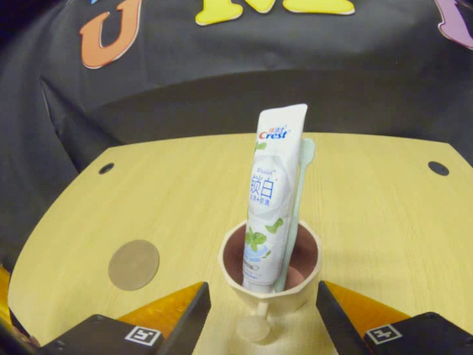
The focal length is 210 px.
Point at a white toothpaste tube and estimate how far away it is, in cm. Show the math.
Position in the image: (269, 204)
Endpoints: (249, 194), (293, 199)
Size in pixels = √((293 − 249)² + (199 − 194)²) = 44 px
True size ≈ 2.6 cm
Depth = focal length × true size / size in pixels = 210 × 2.6 / 44 = 12.4 cm
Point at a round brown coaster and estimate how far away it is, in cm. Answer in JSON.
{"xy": [133, 264], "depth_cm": 23.8}
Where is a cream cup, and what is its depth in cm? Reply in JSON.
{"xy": [287, 300], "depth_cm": 13.0}
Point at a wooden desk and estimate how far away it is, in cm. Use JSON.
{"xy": [377, 216], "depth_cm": 26.1}
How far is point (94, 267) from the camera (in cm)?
23.1
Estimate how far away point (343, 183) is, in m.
0.321
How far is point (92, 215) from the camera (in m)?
0.322
